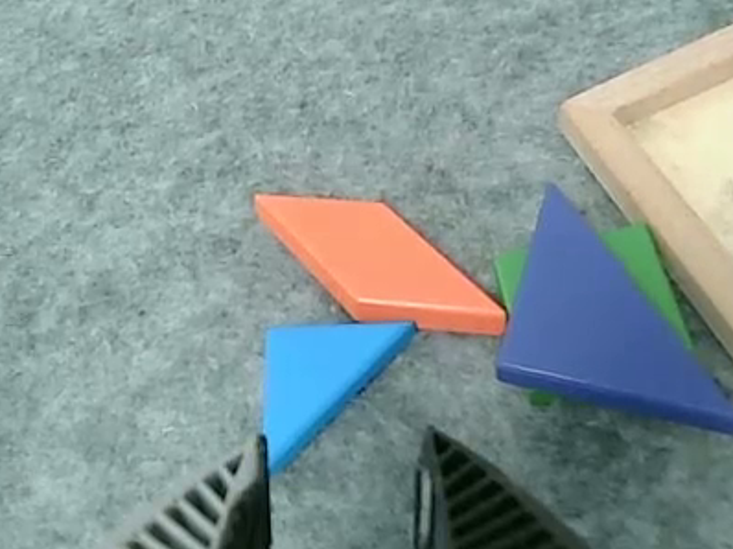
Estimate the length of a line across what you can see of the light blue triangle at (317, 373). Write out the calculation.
Actual size ≈ 2.5 cm
Endpoints: (272, 328), (348, 404)
Size in the image = √((348 − 272)² + (404 − 328)²) = 107 px
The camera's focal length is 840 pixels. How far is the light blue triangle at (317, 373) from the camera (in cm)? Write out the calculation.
Depth = focal length × actual size ÷ size in the image = 840 × 2.5 ÷ 107 = 19.6 cm
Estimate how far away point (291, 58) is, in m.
0.23
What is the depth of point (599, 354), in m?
0.16
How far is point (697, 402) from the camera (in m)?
0.16
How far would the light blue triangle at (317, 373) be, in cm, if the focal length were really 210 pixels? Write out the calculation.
Depth = focal length × actual size ÷ size in the image = 210 × 2.5 ÷ 107 = 4.9 cm
